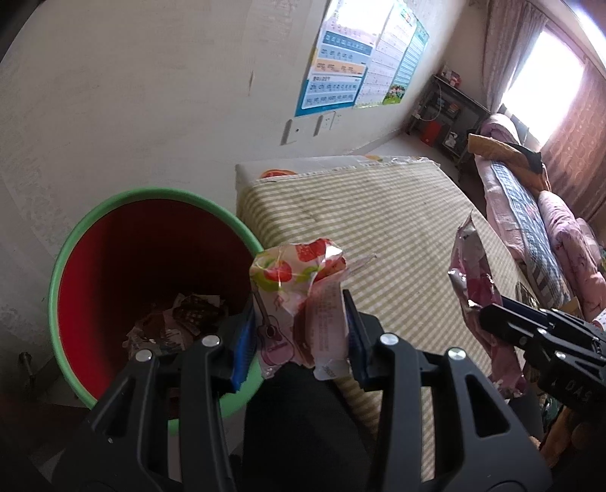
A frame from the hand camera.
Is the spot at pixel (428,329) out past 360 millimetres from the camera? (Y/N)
N.
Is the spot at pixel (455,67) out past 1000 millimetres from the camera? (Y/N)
Y.
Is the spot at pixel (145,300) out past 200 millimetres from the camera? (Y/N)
Y.
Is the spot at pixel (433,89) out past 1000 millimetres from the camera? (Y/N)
Y.
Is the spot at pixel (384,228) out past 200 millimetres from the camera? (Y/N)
Y.
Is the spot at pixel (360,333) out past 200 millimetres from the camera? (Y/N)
N.
